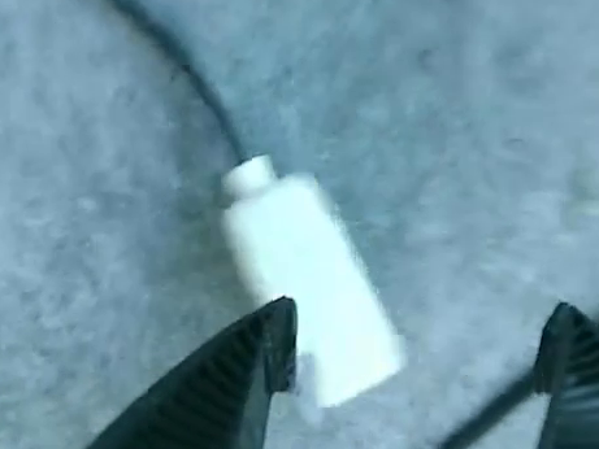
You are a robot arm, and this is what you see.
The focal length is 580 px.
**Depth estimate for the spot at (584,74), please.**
148 mm.

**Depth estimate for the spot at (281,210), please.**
133 mm.

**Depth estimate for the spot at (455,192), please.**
152 mm.

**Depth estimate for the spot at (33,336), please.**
152 mm.

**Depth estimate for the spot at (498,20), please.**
145 mm.

